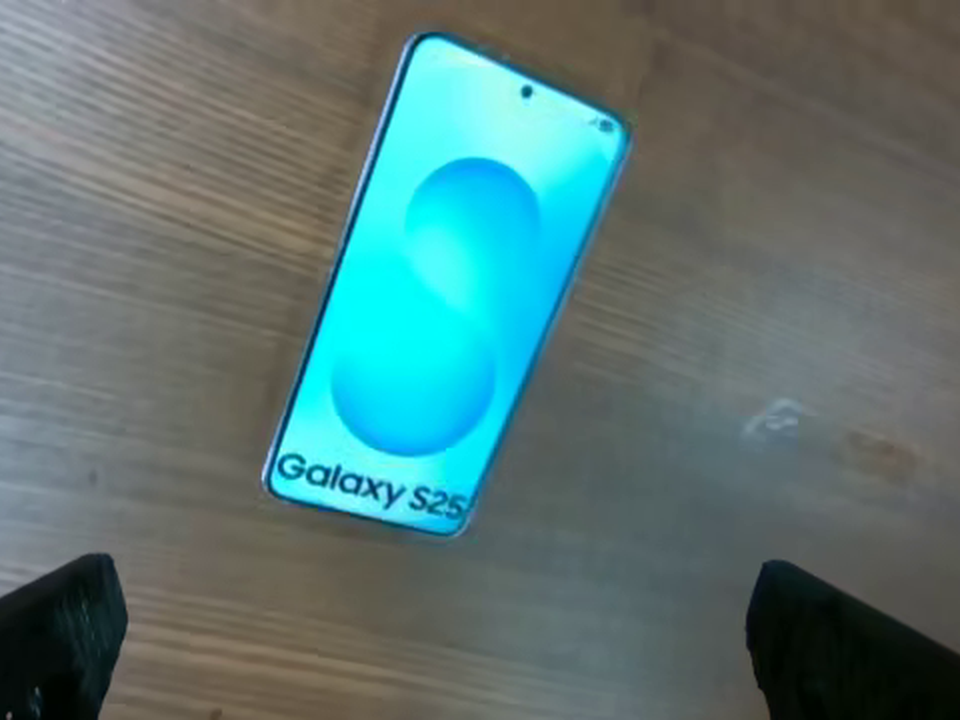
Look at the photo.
Measured side to side, is the phone larger than 200 mm?
Options: Yes | No
No
What would a ruler say the phone is, lengthwise?
Options: 67 mm | 31 mm | 305 mm | 143 mm
143 mm
